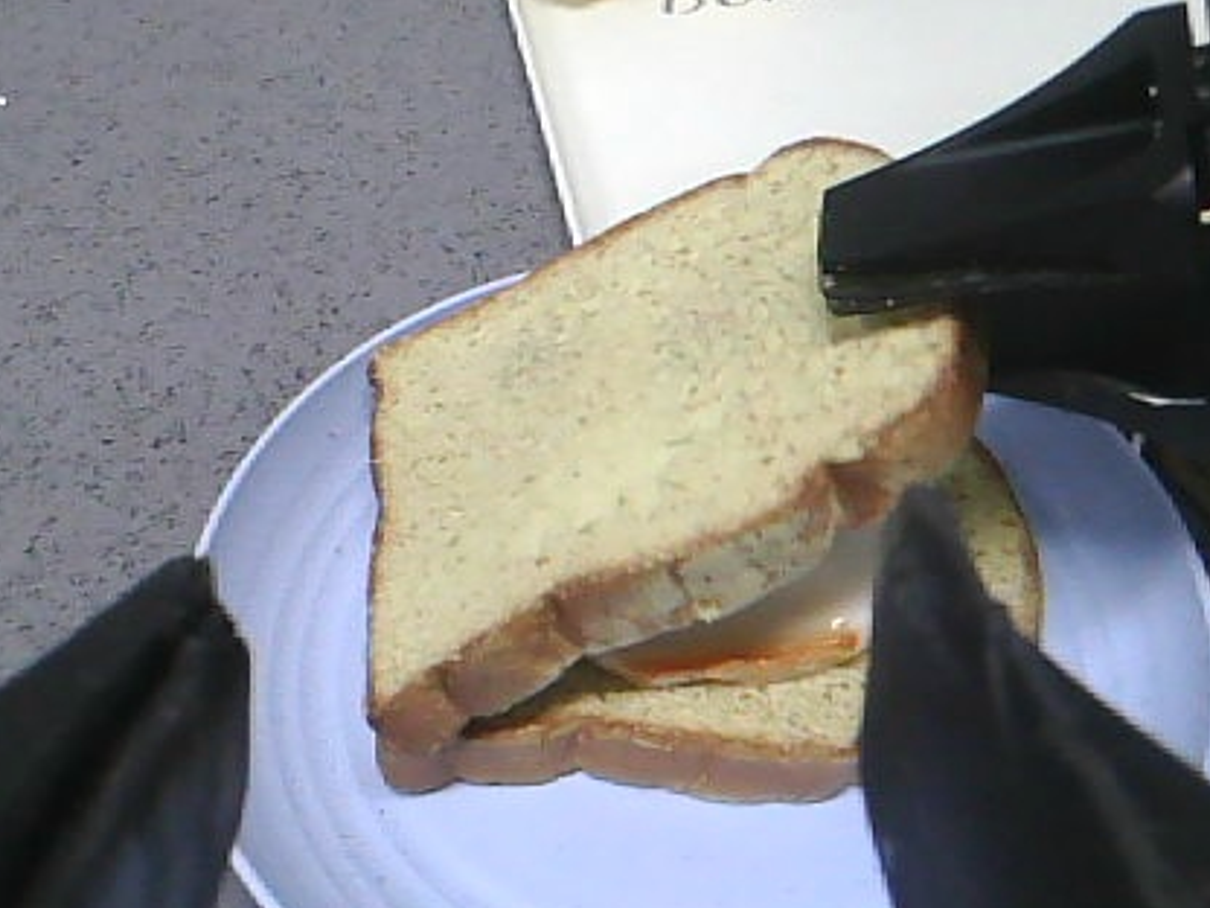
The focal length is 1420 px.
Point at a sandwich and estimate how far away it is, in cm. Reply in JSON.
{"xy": [629, 449], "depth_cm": 29.0}
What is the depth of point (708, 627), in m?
0.30
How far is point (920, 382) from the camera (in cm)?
26.4
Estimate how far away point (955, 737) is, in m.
0.10
